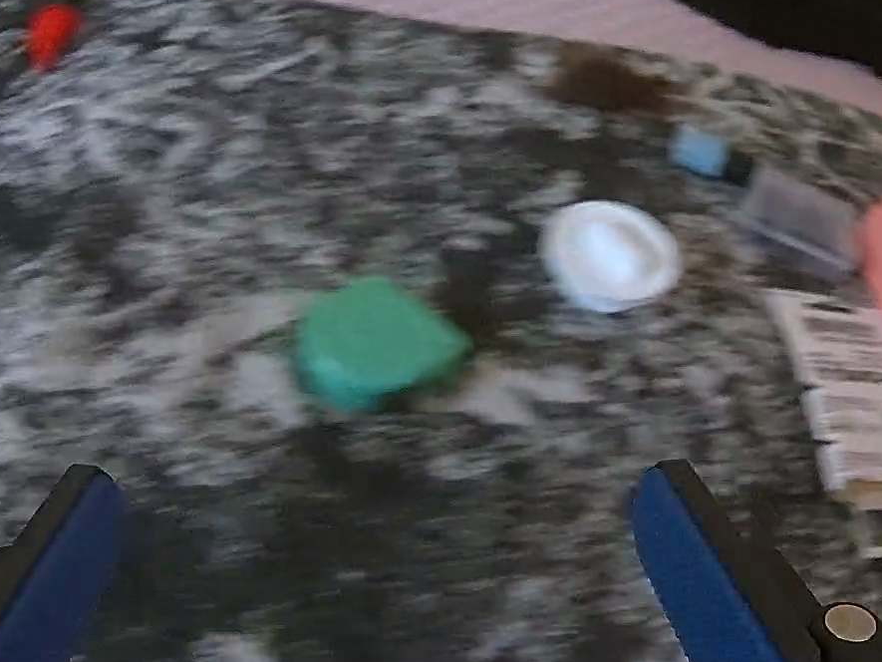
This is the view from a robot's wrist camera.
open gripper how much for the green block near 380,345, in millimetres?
66 millimetres
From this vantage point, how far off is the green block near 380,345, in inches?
10.9 inches
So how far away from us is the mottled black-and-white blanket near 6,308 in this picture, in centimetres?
30.1 centimetres
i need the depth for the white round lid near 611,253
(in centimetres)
31.1 centimetres
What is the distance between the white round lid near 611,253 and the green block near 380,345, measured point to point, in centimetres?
12.2 centimetres
